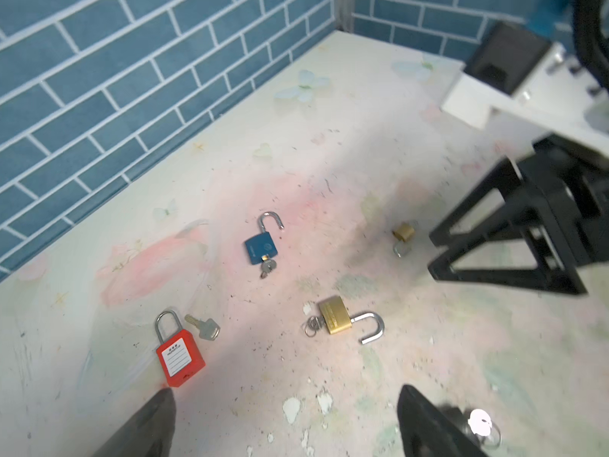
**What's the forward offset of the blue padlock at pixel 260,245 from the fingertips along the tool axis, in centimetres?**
Close to 25.7 cm.

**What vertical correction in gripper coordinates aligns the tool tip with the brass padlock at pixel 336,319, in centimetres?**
It's 11.1 cm down in the gripper's frame.

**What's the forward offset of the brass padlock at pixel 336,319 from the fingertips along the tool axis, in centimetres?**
Close to 16.6 cm.

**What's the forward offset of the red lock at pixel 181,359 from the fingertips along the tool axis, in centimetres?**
Close to 14.8 cm.

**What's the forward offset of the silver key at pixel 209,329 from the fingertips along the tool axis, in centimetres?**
Close to 18.7 cm.

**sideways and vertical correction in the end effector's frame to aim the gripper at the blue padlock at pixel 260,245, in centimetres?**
You'd move 3.0 cm to the left and 6.6 cm down.

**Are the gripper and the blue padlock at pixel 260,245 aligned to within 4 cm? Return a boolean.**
False

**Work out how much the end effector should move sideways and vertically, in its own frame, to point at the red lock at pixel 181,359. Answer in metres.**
The in-plane displacement from the gripper axis to the red lock at pixel 181,359 amounts to 0.114 m to the left and 0.146 m down.

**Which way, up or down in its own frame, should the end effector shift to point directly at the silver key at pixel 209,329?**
In the tool frame, the vertical direction toward the silver key at pixel 209,329 is down.

